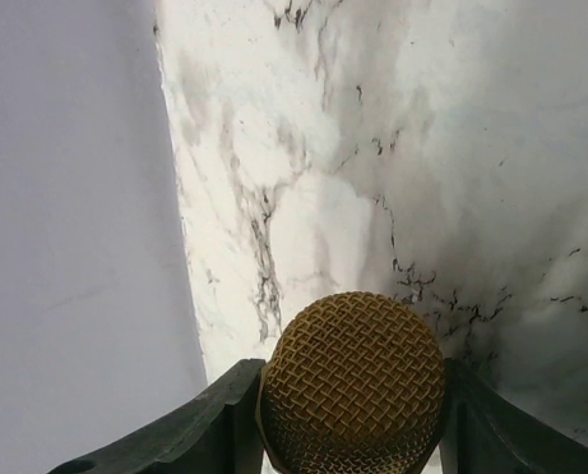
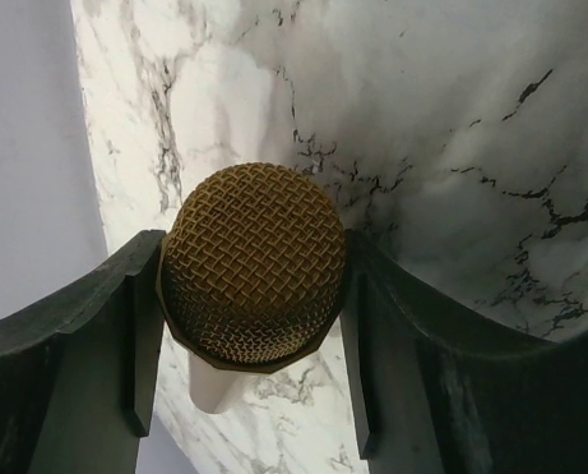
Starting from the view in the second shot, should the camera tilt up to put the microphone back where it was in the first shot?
yes
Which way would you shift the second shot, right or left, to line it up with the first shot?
right
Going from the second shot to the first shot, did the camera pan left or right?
left
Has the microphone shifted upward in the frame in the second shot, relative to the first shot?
yes
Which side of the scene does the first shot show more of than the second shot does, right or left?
left
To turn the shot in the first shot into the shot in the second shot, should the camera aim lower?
yes
